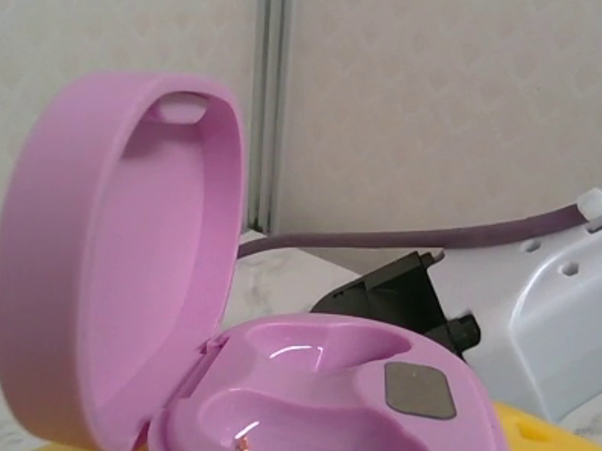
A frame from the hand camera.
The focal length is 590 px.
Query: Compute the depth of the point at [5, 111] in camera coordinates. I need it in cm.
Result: 56.5 centimeters
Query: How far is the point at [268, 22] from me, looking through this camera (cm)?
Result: 81.9 centimeters
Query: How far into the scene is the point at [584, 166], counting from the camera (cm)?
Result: 66.2 centimeters
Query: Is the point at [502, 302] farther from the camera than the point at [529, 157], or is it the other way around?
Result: the point at [529, 157]
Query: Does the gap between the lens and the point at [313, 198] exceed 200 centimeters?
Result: no
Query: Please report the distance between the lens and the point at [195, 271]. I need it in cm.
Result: 9.8 centimeters
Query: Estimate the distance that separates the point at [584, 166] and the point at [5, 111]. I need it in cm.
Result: 60.6 centimeters
